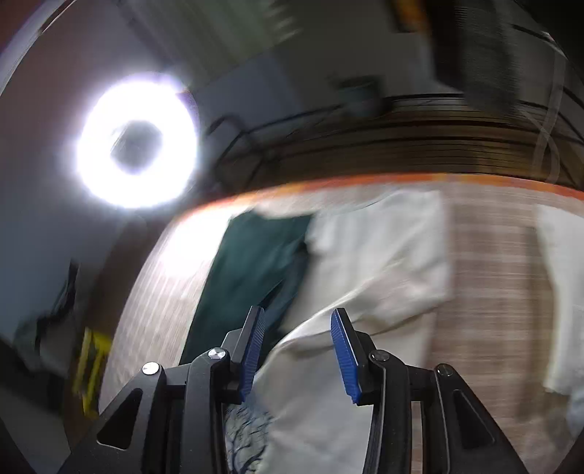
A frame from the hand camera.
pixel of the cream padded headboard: not in the image
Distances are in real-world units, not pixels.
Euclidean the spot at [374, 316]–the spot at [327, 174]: 77.8 centimeters
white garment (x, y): [376, 255]
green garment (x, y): [248, 263]
